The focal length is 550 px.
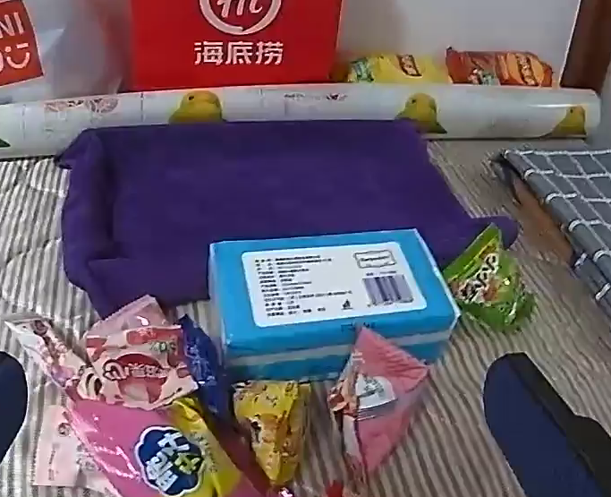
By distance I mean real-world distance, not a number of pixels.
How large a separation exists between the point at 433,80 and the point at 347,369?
47.9 centimetres

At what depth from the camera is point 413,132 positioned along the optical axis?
57.4 cm

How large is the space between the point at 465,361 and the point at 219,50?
397 mm

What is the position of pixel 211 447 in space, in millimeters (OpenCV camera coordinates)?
(-45, 100, 259)

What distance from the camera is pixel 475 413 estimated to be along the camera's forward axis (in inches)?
14.30

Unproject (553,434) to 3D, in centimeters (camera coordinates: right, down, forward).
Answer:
(4.4, 3.3, 8.6)

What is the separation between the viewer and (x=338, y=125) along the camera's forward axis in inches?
22.87

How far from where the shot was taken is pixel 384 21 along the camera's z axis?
2.318 ft

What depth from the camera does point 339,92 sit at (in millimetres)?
579

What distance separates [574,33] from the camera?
790 mm

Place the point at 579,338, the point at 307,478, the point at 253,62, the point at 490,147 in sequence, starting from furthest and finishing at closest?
the point at 490,147 > the point at 253,62 > the point at 579,338 > the point at 307,478

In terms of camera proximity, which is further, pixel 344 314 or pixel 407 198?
pixel 407 198

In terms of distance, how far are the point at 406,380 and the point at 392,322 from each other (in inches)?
1.70

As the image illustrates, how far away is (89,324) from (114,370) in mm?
90

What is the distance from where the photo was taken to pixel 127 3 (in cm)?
57.4

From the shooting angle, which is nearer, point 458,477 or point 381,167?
point 458,477

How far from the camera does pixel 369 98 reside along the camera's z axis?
586mm

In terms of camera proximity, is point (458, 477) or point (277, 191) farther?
point (277, 191)

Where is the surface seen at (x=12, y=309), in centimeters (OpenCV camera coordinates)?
(-22.3, 5.1, 37.9)

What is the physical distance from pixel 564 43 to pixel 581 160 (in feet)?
1.081

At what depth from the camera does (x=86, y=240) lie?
0.391m

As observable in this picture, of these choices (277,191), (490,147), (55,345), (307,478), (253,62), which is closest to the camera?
(307,478)

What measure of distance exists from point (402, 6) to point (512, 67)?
0.184m
